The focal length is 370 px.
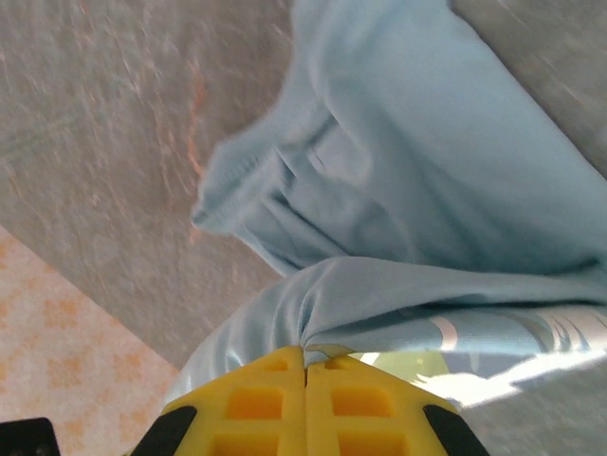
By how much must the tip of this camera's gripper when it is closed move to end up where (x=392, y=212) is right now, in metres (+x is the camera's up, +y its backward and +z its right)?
(0.042, -0.108, 0.046)

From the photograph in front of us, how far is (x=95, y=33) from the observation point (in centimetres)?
23.8

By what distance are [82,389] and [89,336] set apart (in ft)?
0.261

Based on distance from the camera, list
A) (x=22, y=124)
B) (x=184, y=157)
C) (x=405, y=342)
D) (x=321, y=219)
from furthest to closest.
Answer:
(x=22, y=124), (x=184, y=157), (x=321, y=219), (x=405, y=342)

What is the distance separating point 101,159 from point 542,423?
0.429 meters

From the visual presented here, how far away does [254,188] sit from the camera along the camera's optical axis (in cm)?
24.4

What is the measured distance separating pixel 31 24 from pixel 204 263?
226 millimetres

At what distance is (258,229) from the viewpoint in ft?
0.840

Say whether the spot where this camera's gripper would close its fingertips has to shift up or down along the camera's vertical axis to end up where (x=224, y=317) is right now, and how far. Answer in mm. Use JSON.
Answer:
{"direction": "down", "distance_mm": 70}

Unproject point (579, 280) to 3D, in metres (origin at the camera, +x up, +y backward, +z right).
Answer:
(-0.026, -0.174, 0.129)

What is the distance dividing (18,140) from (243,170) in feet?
0.927

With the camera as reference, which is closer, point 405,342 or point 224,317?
point 405,342

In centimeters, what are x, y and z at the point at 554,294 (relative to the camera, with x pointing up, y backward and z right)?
(-3.0, -15.7, 10.6)

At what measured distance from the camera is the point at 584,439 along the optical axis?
0.282 meters

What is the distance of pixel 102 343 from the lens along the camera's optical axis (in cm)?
61.4

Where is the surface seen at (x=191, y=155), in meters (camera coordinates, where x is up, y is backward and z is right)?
(0.051, -0.271, -0.085)

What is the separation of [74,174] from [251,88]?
0.828 feet

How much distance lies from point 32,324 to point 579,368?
2.292ft

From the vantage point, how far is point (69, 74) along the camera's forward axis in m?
0.274

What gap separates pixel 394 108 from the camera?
0.574 ft

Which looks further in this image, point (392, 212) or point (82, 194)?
point (82, 194)

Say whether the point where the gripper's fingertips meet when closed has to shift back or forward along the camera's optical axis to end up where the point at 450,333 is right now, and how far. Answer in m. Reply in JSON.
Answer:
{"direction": "forward", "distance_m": 0.026}

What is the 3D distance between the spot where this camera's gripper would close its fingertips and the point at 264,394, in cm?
2.5

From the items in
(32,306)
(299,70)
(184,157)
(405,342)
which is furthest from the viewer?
(32,306)

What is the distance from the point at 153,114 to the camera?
26.1 cm

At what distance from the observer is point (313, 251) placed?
244 millimetres

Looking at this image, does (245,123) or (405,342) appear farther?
(245,123)
